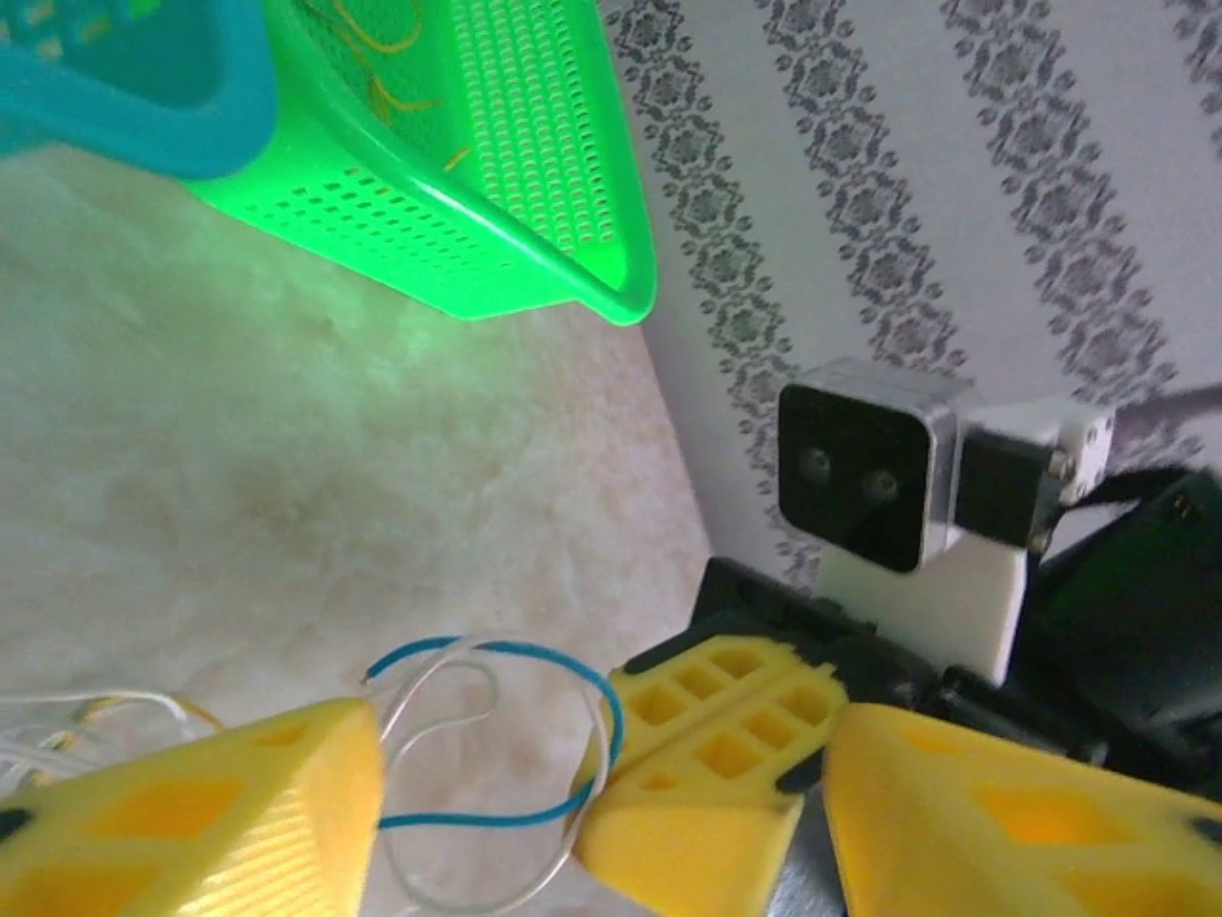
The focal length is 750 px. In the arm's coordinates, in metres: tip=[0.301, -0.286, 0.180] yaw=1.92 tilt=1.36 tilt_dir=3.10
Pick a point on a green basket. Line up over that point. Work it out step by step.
Green basket: at (524, 71)
Going straight down, the gripper lands: left of the picture
Gap right in the picture ~ 0.067 m
Gap up in the picture ~ 0.427 m
Picture right, in the arm's axes = (cos(yaw), sin(yaw)) = (cos(1.92), sin(1.92)) = (-0.342, 0.940)
Picture up, in the arm's axes = (-sin(yaw), cos(yaw)) = (-0.940, -0.342)
Move = gap right * picture right + gap up * picture up = 0.067 * (-0.342, 0.940) + 0.427 * (-0.940, -0.342) = (-0.424, -0.083) m
New position = tip + move = (0.301, -0.286) + (-0.424, -0.083) = (-0.123, -0.369) m
Length of the move = sqrt((-0.424)**2 + (-0.083)**2) = 0.432 m
Lined up to begin with (within 0.02 m)? 0.432 >= 0.02, so no
